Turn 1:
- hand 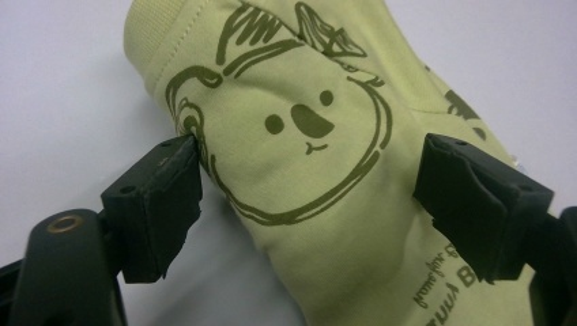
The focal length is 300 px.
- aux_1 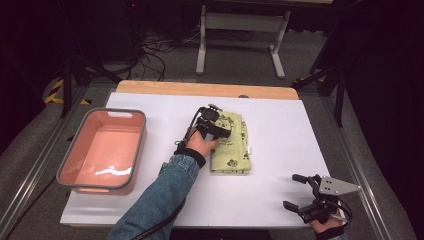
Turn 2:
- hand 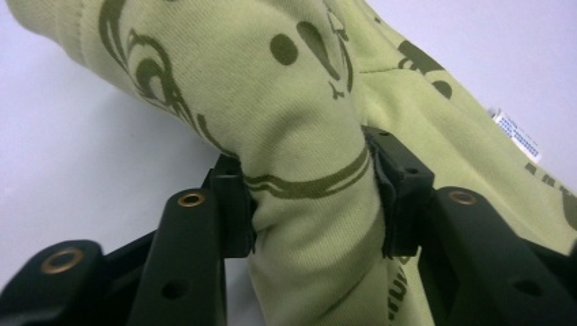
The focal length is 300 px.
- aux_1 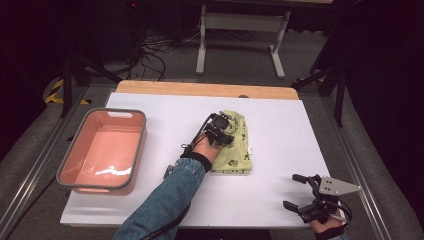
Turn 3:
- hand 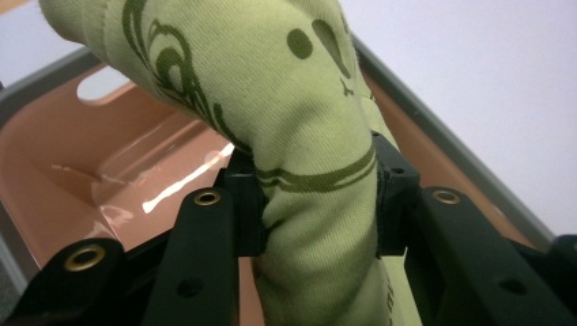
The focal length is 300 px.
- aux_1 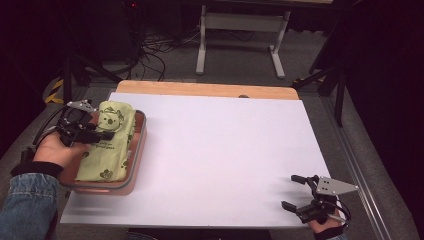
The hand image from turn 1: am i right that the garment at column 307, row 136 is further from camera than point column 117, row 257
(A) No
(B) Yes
B
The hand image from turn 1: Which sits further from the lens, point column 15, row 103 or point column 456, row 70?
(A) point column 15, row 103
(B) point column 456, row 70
B
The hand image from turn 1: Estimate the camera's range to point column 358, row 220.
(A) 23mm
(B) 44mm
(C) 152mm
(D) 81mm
D
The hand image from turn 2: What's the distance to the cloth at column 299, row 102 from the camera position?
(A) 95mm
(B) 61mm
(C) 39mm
B
